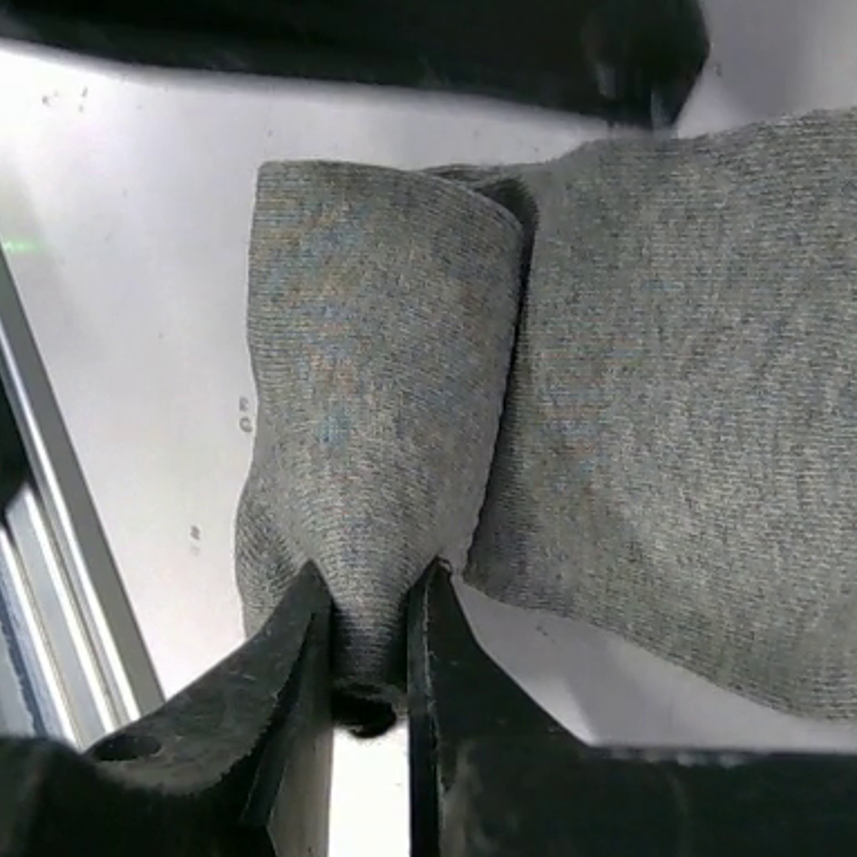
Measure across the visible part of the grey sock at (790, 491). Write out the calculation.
Real size: about 8.0 cm
Edge pixels: (768, 125), (804, 712)
Apparent size = sqrt((804 - 768)^2 + (712 - 125)^2) = 588 px
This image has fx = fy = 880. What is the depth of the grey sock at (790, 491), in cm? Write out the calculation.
Distance from the camera = focal length * real size / apparent size = 880 * 8.0 / 588 = 12.0 cm
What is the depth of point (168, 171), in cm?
23.0
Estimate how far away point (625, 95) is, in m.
0.103
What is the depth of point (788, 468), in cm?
12.0
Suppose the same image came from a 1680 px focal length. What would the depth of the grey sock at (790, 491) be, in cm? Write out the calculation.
Distance from the camera = focal length * real size / apparent size = 1680 * 8.0 / 588 = 22.9 cm
